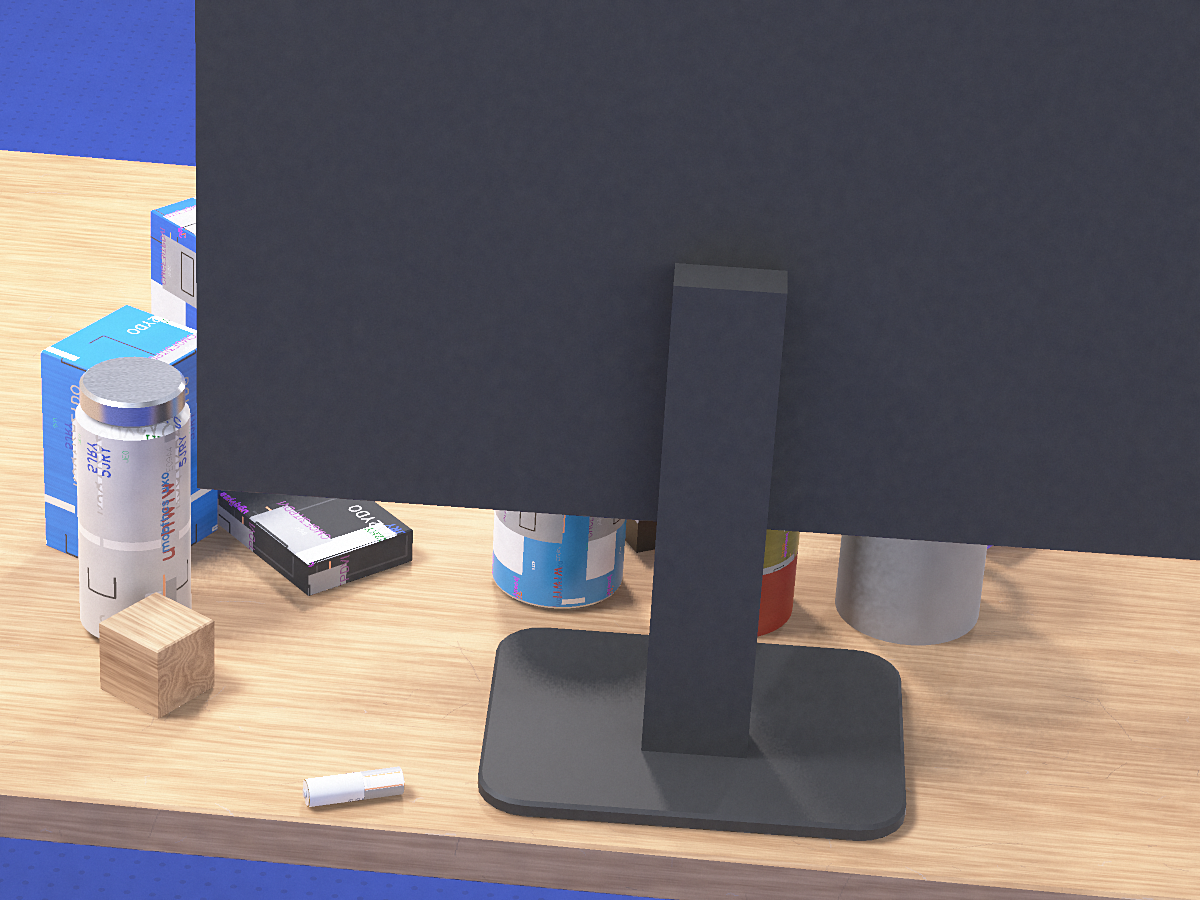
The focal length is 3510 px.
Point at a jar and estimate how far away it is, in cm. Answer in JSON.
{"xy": [132, 486], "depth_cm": 184.7}
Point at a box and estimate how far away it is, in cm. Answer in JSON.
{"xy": [316, 536], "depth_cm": 197.4}
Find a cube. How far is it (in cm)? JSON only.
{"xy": [156, 655], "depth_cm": 182.5}
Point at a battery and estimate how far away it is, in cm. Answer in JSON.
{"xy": [353, 786], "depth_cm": 178.0}
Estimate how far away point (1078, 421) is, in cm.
174.8
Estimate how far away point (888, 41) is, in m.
1.66
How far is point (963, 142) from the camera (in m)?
1.68
